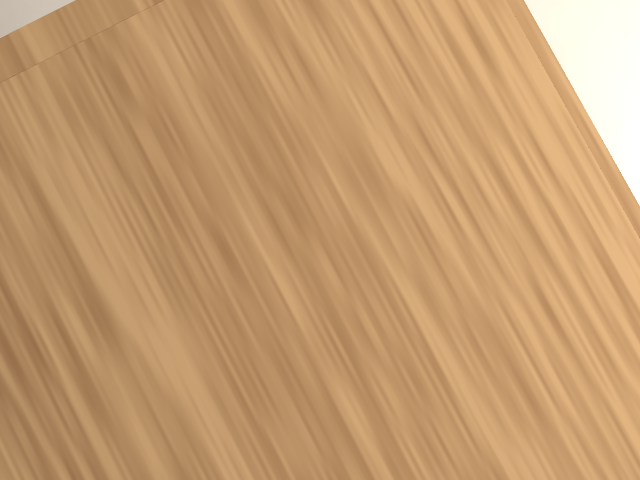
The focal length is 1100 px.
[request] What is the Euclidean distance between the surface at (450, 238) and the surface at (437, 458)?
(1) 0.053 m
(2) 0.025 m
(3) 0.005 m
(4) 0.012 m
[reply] 1
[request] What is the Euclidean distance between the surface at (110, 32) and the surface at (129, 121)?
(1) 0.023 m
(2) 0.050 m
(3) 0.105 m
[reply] 1
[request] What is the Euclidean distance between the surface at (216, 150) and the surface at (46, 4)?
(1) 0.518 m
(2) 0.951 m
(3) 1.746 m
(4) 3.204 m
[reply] 1
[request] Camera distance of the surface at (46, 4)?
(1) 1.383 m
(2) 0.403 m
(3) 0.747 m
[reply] 3
